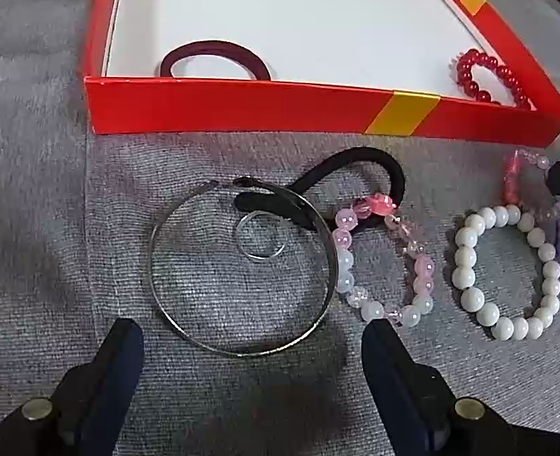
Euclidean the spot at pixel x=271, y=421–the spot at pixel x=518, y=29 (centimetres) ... 42.7
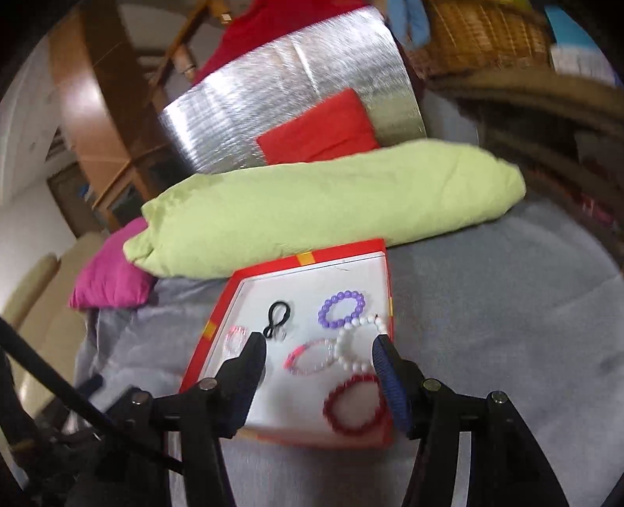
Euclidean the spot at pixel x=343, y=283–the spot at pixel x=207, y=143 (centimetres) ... 91.9
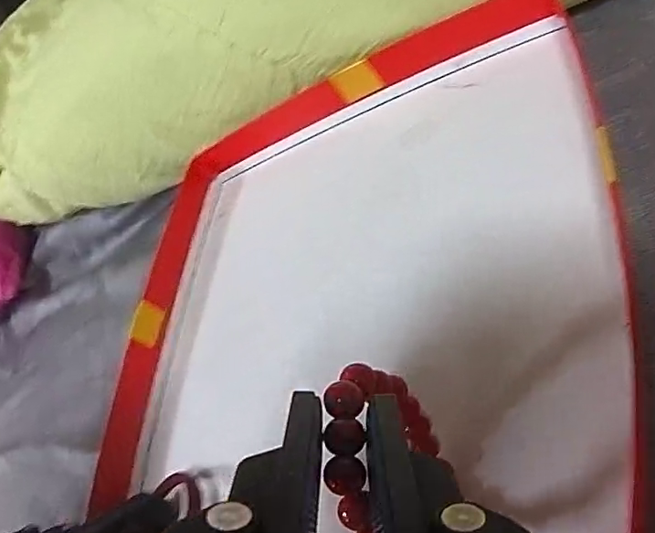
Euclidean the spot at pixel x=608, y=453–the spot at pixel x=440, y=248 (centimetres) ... 11.2
